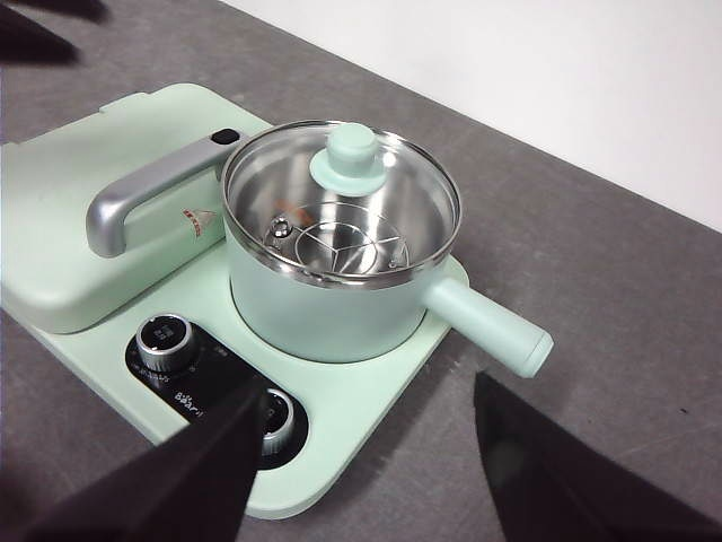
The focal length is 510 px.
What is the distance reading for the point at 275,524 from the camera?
32.6 centimetres

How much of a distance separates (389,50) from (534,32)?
0.216 metres

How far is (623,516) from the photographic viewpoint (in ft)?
0.221

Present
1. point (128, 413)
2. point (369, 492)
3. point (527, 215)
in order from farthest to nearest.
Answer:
point (527, 215) > point (369, 492) > point (128, 413)

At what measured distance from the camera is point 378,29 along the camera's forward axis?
741mm

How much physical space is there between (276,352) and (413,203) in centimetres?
14.3

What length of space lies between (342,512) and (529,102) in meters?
0.553

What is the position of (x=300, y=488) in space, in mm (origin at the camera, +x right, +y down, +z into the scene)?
(-39, 125, 290)

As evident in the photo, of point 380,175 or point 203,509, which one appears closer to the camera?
point 203,509

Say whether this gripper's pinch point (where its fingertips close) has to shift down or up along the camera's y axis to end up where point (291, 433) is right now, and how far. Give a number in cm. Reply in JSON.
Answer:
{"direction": "down", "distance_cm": 6.9}

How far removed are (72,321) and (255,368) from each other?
0.390 ft

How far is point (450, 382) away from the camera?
418 millimetres

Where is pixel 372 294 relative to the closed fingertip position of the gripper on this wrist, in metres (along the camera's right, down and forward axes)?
(0.001, -0.015, 0.175)

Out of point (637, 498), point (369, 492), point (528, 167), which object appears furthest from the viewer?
point (528, 167)

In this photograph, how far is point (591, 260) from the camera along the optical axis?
1.795ft

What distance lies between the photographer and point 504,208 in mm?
589

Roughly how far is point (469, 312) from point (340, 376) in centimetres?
9.7

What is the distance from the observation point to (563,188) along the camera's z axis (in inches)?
24.93

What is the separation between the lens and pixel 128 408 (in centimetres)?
30.7

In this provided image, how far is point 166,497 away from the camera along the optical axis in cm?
7.4

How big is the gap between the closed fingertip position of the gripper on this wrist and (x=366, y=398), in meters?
0.219

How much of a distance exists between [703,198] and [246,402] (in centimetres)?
66.7

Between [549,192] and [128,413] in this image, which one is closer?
[128,413]

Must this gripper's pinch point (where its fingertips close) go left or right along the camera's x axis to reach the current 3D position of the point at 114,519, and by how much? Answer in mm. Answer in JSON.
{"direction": "left", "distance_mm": 35}

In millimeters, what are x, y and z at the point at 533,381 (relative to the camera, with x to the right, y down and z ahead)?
(138, 95, 431)

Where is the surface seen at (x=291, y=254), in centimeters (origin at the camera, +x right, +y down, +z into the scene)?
(-5.4, -1.0, 35.1)
